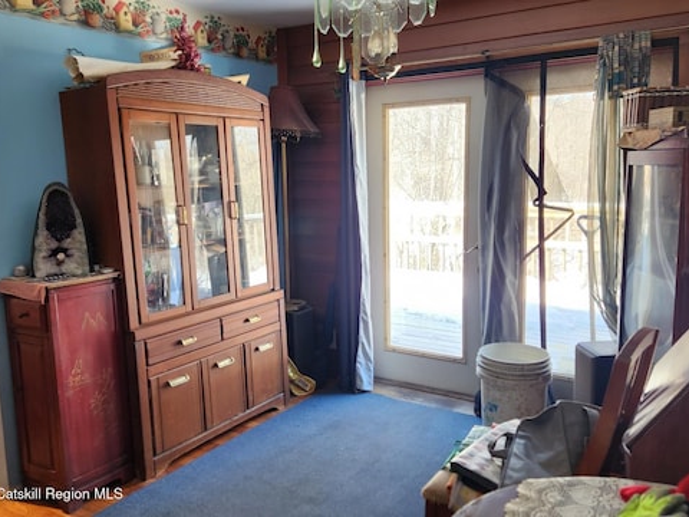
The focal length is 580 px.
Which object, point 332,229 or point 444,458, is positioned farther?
point 332,229

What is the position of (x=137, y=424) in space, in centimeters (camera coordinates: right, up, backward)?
(-97, -78, -273)

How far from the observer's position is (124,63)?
8.75ft

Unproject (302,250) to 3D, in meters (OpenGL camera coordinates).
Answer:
(-0.30, 0.06, -4.09)

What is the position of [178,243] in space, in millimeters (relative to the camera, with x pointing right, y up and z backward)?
(-832, 76, -2920)

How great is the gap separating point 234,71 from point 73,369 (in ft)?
6.91

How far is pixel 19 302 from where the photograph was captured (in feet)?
8.16

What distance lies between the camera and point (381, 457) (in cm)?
288

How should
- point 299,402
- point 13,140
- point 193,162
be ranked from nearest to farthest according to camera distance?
point 13,140 → point 193,162 → point 299,402

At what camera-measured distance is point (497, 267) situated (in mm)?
3260

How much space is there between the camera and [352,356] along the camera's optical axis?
375 cm

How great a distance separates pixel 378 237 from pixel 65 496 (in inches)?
88.4

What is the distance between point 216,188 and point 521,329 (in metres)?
1.91

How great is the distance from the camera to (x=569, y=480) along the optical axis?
1171 mm

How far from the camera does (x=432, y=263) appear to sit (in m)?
3.64

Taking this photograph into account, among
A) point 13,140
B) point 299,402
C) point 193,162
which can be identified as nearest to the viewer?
point 13,140

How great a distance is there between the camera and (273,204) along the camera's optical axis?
11.3ft

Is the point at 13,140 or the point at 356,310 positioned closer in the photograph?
the point at 13,140

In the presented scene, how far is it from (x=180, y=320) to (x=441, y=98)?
1.97m

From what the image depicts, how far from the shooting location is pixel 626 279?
2.19 metres

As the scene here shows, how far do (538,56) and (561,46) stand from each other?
0.13 metres

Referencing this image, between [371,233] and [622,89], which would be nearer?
[622,89]

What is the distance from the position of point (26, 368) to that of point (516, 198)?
101 inches
